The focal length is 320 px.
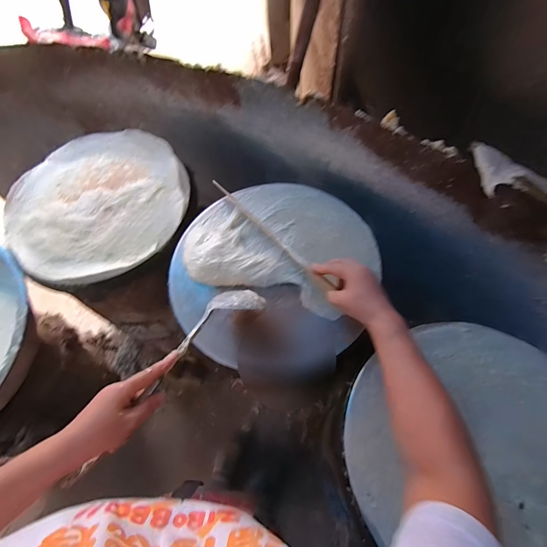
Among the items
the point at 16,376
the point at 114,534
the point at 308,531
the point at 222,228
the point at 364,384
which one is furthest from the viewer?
the point at 308,531

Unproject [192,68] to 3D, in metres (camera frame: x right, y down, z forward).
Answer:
(-0.166, -0.424, 0.666)

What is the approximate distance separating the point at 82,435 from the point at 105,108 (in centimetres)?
89.3

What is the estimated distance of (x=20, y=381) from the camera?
78.1 cm

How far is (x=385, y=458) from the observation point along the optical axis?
0.435m

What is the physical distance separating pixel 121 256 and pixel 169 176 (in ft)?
0.652

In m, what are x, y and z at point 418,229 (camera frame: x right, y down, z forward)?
(0.310, -0.093, 0.688)

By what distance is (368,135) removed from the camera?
592 millimetres

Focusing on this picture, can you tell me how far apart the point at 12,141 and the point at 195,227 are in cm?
73.9

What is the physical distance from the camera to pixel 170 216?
654 millimetres

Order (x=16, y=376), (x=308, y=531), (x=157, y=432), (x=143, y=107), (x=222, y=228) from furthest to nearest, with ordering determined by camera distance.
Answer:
1. (x=157, y=432)
2. (x=308, y=531)
3. (x=143, y=107)
4. (x=16, y=376)
5. (x=222, y=228)

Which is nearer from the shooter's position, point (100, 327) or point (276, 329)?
point (276, 329)

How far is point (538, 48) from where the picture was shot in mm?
744

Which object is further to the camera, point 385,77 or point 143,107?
point 385,77

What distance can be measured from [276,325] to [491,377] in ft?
1.100

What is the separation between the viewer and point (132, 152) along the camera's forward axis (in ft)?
2.403

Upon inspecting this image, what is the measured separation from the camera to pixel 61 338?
3.482 ft

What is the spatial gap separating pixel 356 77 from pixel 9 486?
1.463m

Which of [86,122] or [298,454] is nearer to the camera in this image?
[86,122]

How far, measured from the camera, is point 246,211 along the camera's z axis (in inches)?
25.11

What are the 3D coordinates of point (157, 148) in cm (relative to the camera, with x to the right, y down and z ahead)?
(-25.6, -27.6, 71.3)

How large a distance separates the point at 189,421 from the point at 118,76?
1.212 meters

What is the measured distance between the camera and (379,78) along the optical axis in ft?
3.912
